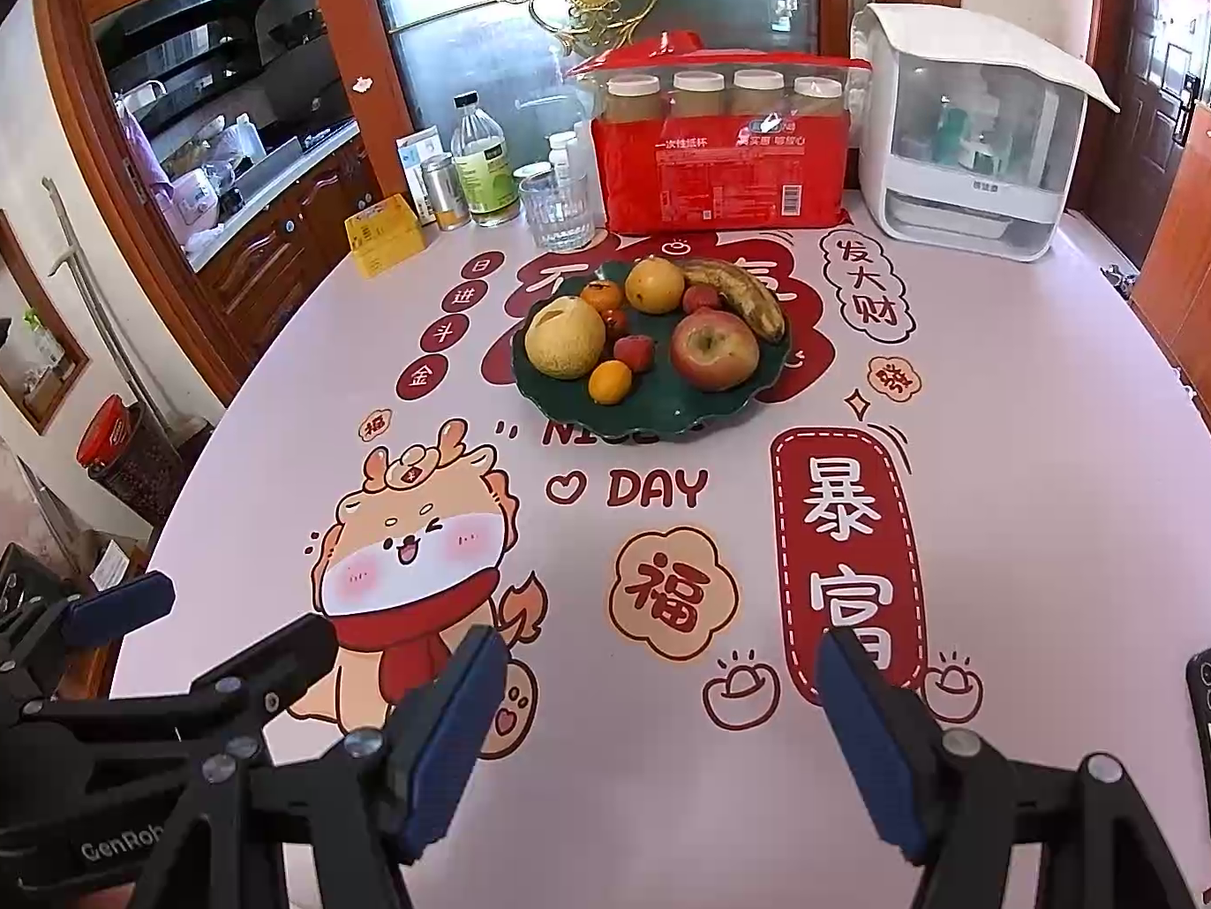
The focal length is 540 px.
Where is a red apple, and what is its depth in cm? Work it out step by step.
Pixel: (713, 347)
Opposite edges: (678, 324), (751, 376)
Span in pixels = sqrt((751 - 678)^2 + (376 - 324)^2) = 90 px
Real span ≈ 6.8 cm
Distance from the camera = focal length * real span / span in pixels = 540 * 6.8 / 90 = 40.8 cm
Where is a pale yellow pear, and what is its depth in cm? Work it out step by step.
Pixel: (564, 337)
Opposite edges: (535, 367), (599, 312)
Span in pixels = sqrt((599 - 535)^2 + (367 - 312)^2) = 84 px
Real span ≈ 6.9 cm
Distance from the camera = focal length * real span / span in pixels = 540 * 6.9 / 84 = 44.4 cm
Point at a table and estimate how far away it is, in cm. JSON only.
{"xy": [1056, 501], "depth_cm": 34.6}
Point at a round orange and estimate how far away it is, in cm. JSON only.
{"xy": [654, 286], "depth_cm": 45.9}
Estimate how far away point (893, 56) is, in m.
0.379
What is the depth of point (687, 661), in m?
0.311
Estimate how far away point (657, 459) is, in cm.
40.0
